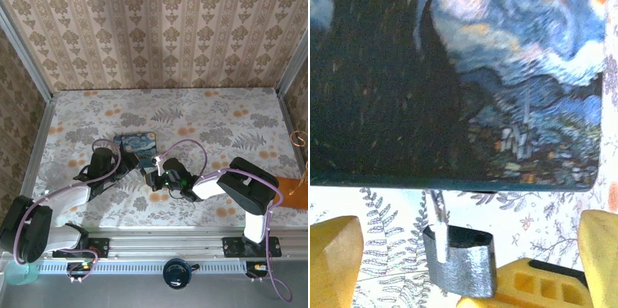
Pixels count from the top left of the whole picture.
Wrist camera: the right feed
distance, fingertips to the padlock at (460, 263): 5 cm
